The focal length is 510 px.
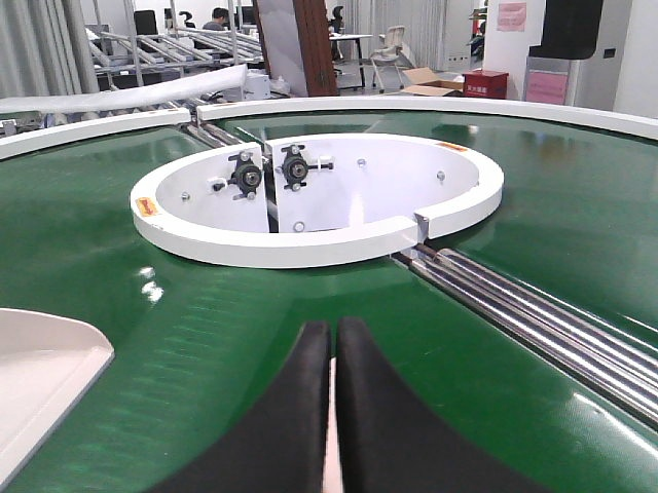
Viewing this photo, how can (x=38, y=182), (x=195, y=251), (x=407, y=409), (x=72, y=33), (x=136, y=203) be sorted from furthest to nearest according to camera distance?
(x=72, y=33) > (x=38, y=182) > (x=136, y=203) > (x=195, y=251) > (x=407, y=409)

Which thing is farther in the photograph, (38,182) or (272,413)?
(38,182)

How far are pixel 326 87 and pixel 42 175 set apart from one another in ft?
4.087

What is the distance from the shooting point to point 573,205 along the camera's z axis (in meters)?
0.824

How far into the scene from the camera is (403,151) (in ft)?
3.642

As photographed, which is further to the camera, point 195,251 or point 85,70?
point 85,70

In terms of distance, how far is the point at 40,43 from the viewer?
6.718 feet

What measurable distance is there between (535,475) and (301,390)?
34.2 cm

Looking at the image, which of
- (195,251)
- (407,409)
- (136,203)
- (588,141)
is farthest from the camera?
(588,141)

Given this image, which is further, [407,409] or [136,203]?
[136,203]

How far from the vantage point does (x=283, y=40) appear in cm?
213.2

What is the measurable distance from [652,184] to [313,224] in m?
0.687

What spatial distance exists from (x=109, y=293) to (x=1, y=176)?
66.2cm

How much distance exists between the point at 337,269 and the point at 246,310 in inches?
5.36

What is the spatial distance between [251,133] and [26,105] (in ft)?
3.380

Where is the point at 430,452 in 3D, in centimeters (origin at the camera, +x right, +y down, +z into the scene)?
(1.4, 3.1, 7.2)

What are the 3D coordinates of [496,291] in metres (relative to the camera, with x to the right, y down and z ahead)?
(0.195, 0.071, 0.593)

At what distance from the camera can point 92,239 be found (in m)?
0.757

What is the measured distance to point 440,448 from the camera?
0.238ft

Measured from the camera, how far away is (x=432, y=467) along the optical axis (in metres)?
0.068

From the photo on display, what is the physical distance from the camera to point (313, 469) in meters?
0.069

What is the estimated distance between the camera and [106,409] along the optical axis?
1.435 ft

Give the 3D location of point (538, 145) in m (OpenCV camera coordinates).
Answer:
(0.476, -0.193, 1.158)
